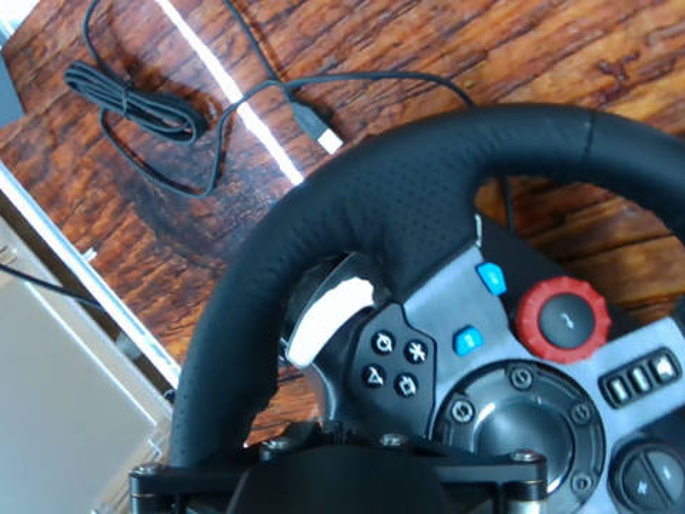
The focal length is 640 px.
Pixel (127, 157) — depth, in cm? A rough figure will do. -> 49cm
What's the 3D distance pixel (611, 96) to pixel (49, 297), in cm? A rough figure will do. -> 204cm
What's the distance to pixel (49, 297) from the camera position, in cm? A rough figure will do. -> 205cm
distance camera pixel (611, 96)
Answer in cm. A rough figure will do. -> 33cm
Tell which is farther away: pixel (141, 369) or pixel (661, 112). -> pixel (141, 369)
